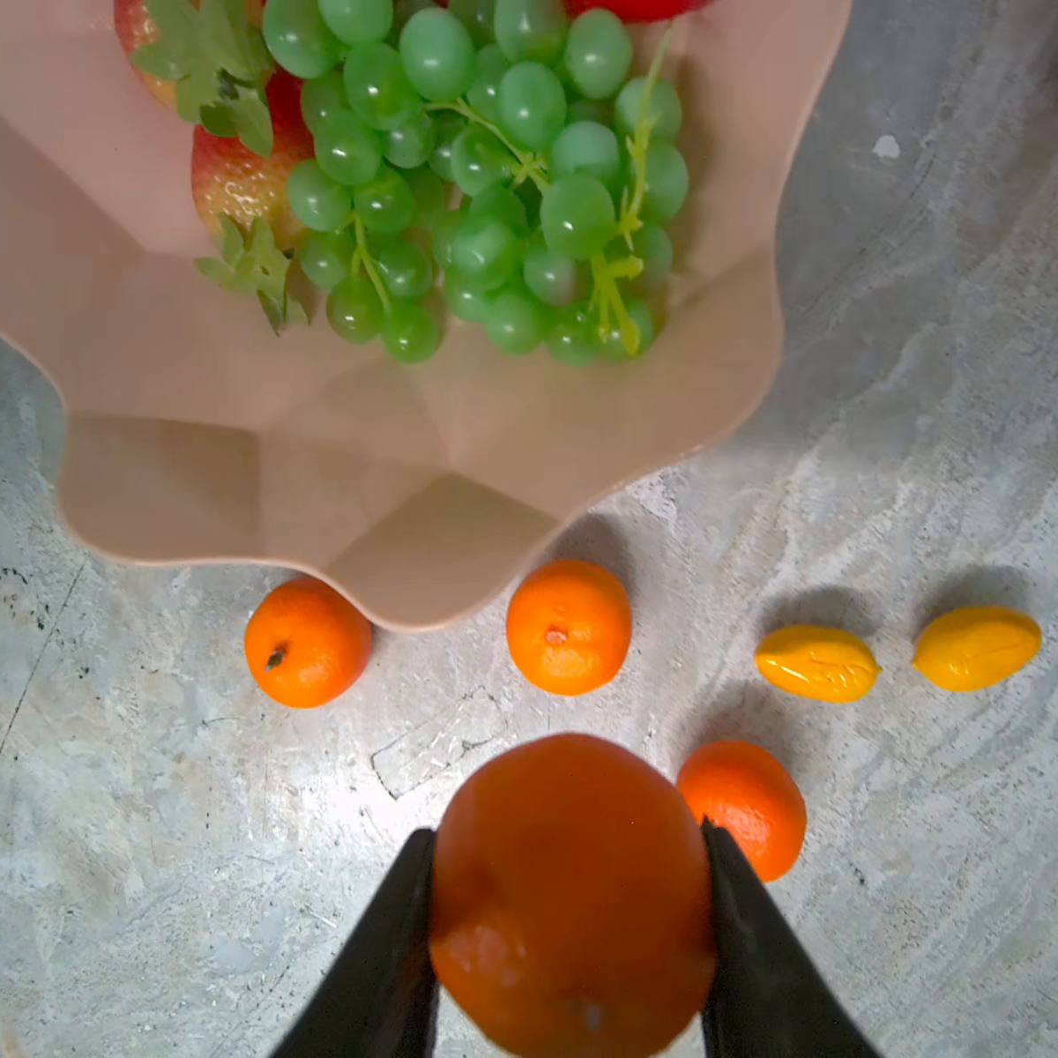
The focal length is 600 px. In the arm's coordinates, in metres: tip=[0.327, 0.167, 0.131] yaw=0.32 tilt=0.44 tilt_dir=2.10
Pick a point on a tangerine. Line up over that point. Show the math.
Tangerine: at (567, 915)
Going straight down, the gripper lands at: (561, 861)
Offset right in the picture ≈ 0.003 m
Offset up in the picture ≈ 0.007 m, after correcting for the viewing angle (in raw pixels, the point is below the landing spot)
Picture right, in the arm's axes = (cos(yaw), sin(yaw)) = (cos(0.32), sin(0.32)) = (0.949, 0.315)
Picture up, in the arm's axes = (-sin(yaw), cos(yaw)) = (-0.315, 0.949)
Move = offset right × picture right + offset up × picture up = 0.003 × (0.949, 0.315) + 0.007 × (-0.315, 0.949) = (0.001, 0.008) m
New position = tip + move = (0.327, 0.167) + (0.001, 0.008) = (0.328, 0.175) m
Length of the move = √(0.001² + 0.008²) = 0.008 m
Lined up to begin with (within 0.02 m)? 0.008 < 0.02, so yes
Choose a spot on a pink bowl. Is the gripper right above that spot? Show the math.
Pink bowl: at (248, 439)
Going straight down, the gripper lands at: (561, 861)
Offset right in the picture ≈ -0.113 m
Offset up in the picture ≈ 0.073 m
Picture right, in the arm's axes = (cos(yaw), sin(yaw)) = (cos(0.32), sin(0.32)) = (0.949, 0.315)
Picture up, in the arm's axes = (-sin(yaw), cos(yaw)) = (-0.315, 0.949)
Move = offset right × picture right + offset up × picture up = -0.113 × (0.949, 0.315) + 0.073 × (-0.315, 0.949) = (-0.130, 0.034) m
New position = tip + move = (0.327, 0.167) + (-0.130, 0.034) = (0.197, 0.201) m
Length of the move = √((-0.130)² + 0.034²) = 0.134 m
Lined up (within 0.02 m)? 0.134 ≥ 0.02, so no
